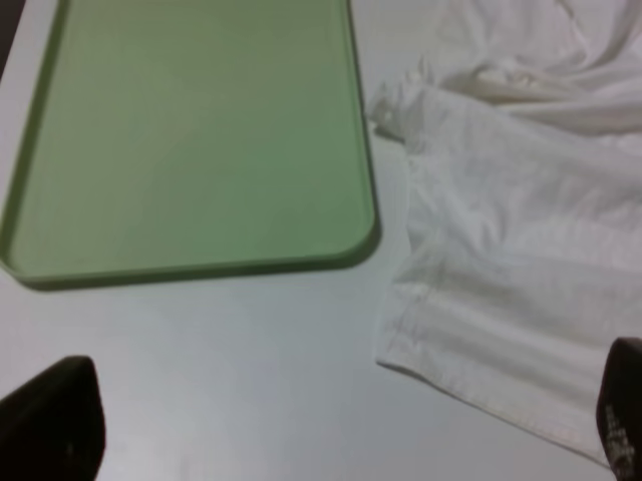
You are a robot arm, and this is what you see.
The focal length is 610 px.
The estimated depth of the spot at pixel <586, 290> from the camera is 15.2 inches.
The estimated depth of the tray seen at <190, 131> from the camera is 18.6 inches.
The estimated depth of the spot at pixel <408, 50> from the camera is 20.1 inches.
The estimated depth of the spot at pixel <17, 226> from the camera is 16.9 inches.
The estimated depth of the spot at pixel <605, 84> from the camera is 18.9 inches.
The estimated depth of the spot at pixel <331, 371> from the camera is 14.5 inches.
